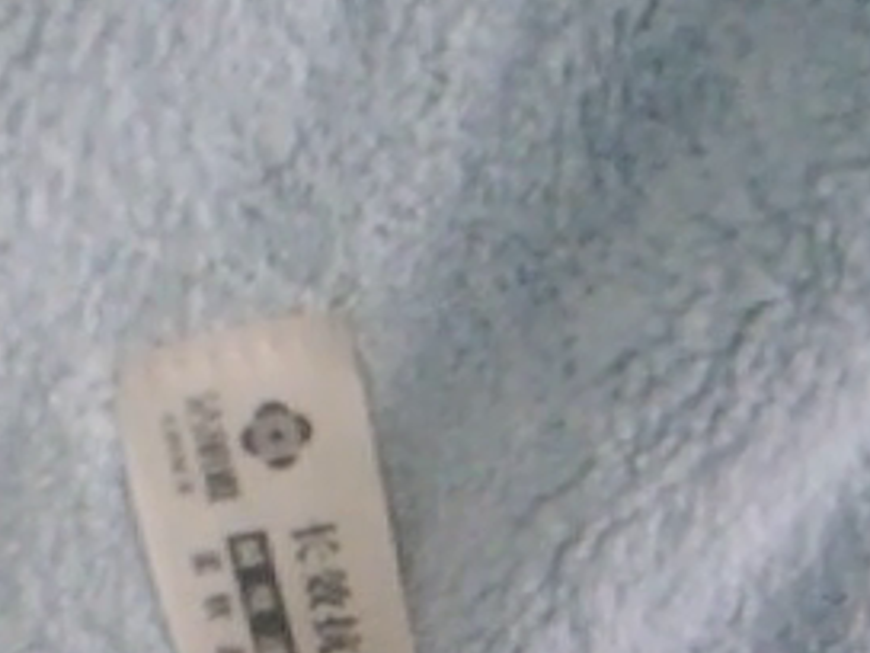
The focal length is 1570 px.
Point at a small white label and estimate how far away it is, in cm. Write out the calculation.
Location: (244, 424)
Edges: (174, 637), (402, 587)
Span in pixels = √((402 - 174)² + (637 - 587)²) = 233 px
Physical span ≈ 2.0 cm
Depth = focal length × physical span / span in pixels = 1570 × 2.0 / 233 = 13.5 cm
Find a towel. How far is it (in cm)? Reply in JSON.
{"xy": [801, 206], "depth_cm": 11.6}
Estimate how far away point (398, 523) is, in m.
0.131
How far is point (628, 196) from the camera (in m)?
0.122
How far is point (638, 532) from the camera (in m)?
0.125
